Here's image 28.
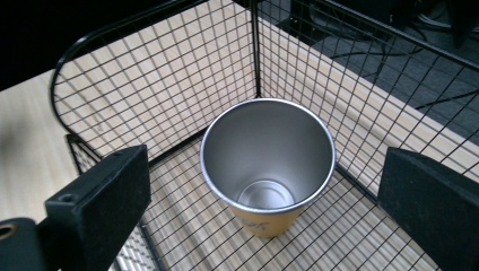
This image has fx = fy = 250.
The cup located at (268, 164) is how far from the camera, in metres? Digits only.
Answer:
0.249
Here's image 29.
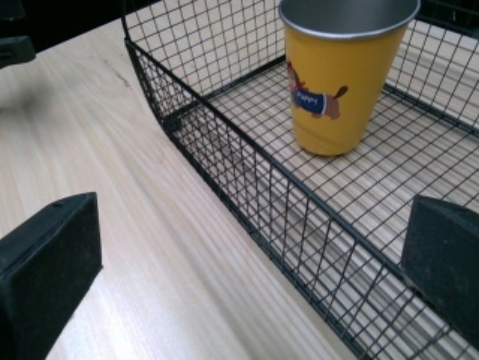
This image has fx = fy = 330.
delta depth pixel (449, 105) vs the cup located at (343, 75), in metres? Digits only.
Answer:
0.100
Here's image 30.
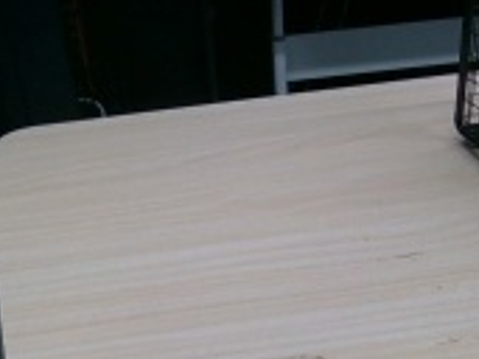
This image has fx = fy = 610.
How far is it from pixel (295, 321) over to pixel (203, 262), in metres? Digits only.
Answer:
0.065
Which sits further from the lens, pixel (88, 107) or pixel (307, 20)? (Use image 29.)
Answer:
pixel (88, 107)
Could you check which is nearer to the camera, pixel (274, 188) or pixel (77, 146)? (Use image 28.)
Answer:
pixel (77, 146)
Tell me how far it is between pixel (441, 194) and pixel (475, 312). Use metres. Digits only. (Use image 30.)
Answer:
0.103
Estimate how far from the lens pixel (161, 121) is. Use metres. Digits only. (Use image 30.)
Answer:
0.468
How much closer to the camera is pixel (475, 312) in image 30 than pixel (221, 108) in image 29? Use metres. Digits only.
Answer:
0.111
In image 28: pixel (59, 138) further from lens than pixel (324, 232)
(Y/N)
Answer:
Y
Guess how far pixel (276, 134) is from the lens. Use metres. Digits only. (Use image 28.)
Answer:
0.211
